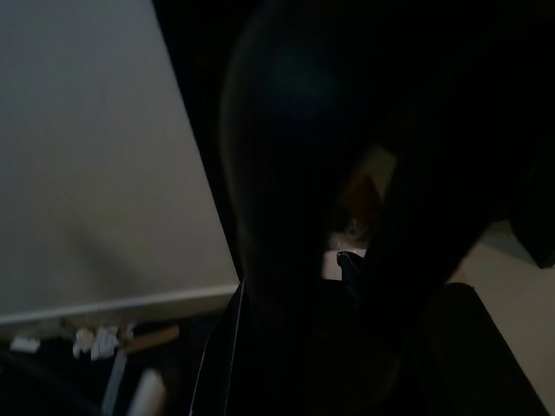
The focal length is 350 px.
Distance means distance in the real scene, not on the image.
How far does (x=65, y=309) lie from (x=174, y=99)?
62.9 centimetres

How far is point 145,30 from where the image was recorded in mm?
485

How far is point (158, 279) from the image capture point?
816 mm

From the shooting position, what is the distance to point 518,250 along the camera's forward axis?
0.92m

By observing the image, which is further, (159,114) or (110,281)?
(110,281)

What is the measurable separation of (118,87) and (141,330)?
605 millimetres

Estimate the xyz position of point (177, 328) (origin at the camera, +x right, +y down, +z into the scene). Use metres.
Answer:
(-0.235, 0.297, 0.861)

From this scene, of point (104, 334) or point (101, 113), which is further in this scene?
point (104, 334)

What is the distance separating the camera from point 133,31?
0.48 meters

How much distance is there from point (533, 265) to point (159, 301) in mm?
931

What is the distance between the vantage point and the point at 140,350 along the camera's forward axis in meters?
0.85

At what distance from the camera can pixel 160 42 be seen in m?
0.50

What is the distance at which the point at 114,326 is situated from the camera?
0.89 meters

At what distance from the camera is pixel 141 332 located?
0.87 metres

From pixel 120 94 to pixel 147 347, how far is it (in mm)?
600

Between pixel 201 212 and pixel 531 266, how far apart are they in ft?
2.70

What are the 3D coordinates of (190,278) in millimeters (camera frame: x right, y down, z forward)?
(-193, 168, 818)

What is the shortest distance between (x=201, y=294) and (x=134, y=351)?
0.692ft

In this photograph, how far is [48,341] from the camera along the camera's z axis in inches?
35.29

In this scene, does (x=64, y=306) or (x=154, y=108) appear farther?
(x=64, y=306)

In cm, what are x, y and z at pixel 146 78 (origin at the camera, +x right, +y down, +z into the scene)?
(-18.9, -19.0, 52.6)
